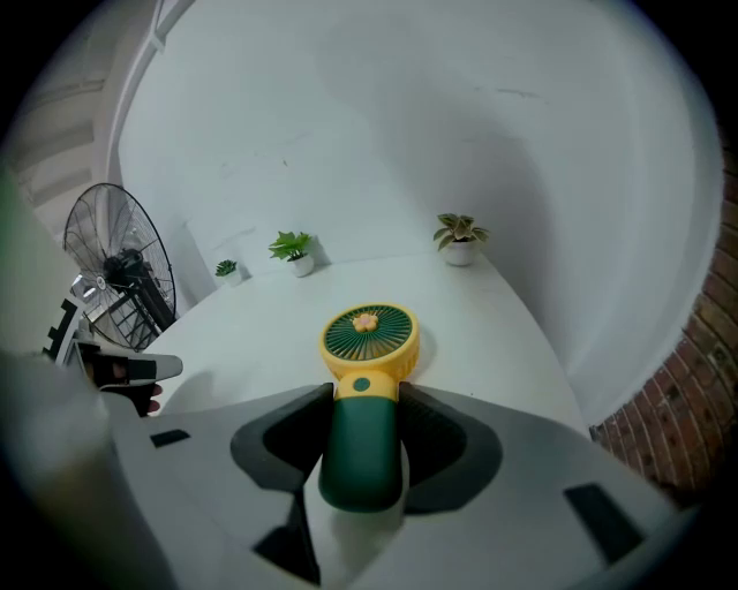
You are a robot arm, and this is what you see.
1. I need the actual distance from the surface at (x=414, y=216) to the surface at (x=351, y=316), not the on-screen one. In millimetres, please. Roughly is fine. Spell it out.
Two hundred fifty-five millimetres
2. Tell me by how much the surface at (x=256, y=227) is farther from the camera than the surface at (x=398, y=301). In millimetres, please. Roughly is fine. Spell it out.
One hundred seventy-one millimetres
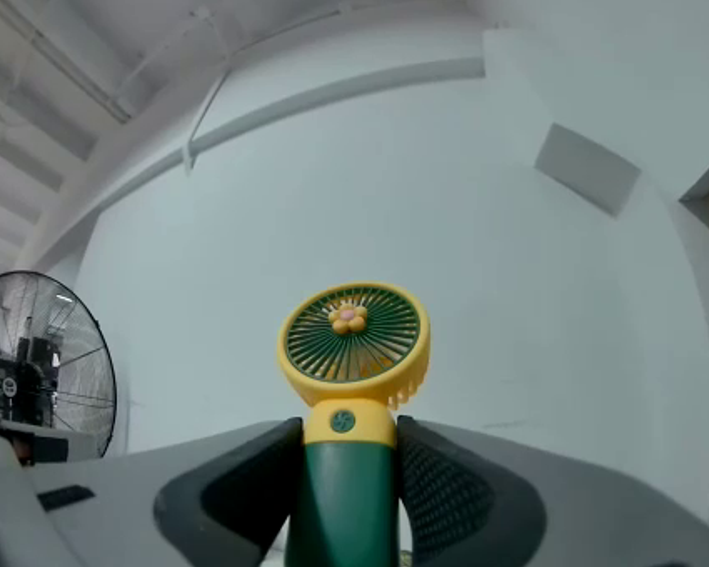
3. I need the actual distance from the green handle at (x=347, y=512) to the surface at (x=384, y=292), not the on-screen one. In millimetres, please. Roughly is fine. Spell it out.
Ninety-eight millimetres
4. Tell me by how much the surface at (x=384, y=292) is farther from the camera than the green handle at (x=347, y=512). In millimetres, please. Roughly is fine. Spell it out.
Fifty-six millimetres
